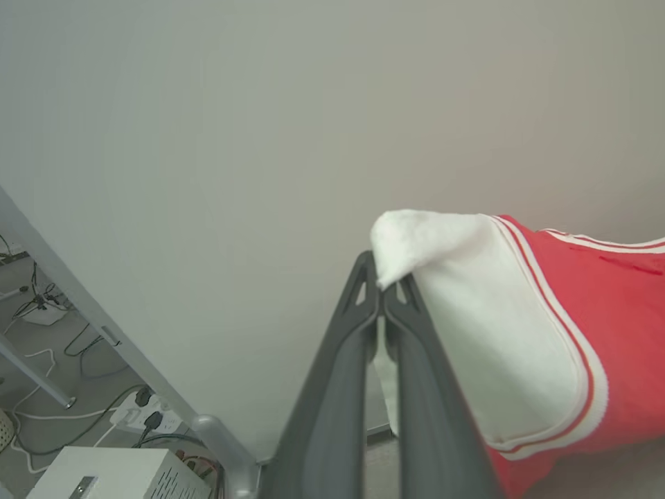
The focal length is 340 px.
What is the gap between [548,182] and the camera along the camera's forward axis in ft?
1.191

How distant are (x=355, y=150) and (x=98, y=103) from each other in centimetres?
23.5

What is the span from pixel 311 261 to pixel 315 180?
99 mm

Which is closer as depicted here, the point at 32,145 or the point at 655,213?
the point at 32,145

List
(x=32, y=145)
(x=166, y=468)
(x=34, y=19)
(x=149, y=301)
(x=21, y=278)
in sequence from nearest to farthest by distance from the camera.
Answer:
1. (x=34, y=19)
2. (x=32, y=145)
3. (x=149, y=301)
4. (x=166, y=468)
5. (x=21, y=278)

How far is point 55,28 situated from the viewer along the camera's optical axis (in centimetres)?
28.0

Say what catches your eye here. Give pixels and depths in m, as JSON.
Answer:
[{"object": "metal frame leg", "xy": [48, 251], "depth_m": 0.383}, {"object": "white box", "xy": [125, 474], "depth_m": 0.589}]

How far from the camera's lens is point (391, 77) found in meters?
0.307

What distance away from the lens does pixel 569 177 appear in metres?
0.361

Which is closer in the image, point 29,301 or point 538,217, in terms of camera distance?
point 538,217

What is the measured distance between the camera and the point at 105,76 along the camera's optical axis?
30.0 centimetres

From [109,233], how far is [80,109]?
0.408 feet

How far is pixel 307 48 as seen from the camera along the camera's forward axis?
0.294 meters

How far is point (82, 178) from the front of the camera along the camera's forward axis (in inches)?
13.56

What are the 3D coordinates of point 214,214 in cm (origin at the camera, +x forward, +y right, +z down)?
(36.8, -12.3, -3.7)

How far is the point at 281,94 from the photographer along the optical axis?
0.312 m

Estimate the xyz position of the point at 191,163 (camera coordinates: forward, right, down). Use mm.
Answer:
(341, -137, -84)

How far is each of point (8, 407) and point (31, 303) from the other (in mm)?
707
